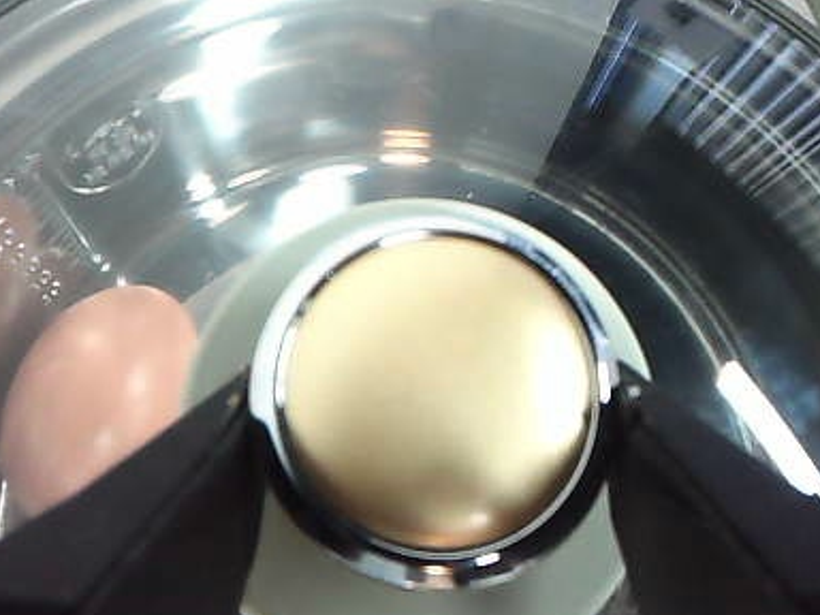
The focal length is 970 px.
- Which wording, farther from or closer to, turns 'the round knob is ___ the lens than the lid' into a correct statement? Format: JSON
- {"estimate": "closer to"}
- If a scanner swept across the photo starting from its right edge, which would it reach first, the round knob or the brown-orange egg at pixel (99,385)? Format: JSON
- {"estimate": "the round knob"}
- After a quarter turn clockwise of the image, which of the round knob or the lid lies closer to the right edge? Format: JSON
- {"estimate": "the lid"}
- Looking at the front of a transparency of this image, is the round knob on the right or left of the brown-orange egg at pixel (99,385)? Format: JSON
- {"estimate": "right"}
- Relative to the lid, is the camera's pointing error a leftward one? Format: JSON
- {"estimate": "no"}
